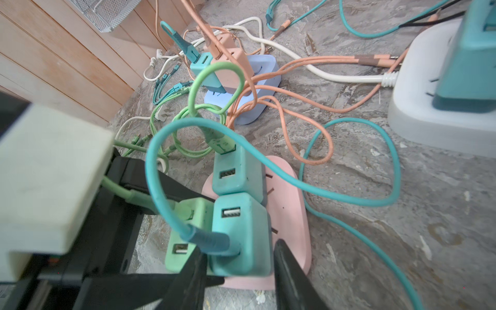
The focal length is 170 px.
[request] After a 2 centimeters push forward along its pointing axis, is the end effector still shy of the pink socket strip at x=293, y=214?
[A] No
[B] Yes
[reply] B
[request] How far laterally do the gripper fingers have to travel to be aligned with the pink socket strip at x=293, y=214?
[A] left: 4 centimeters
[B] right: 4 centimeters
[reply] B
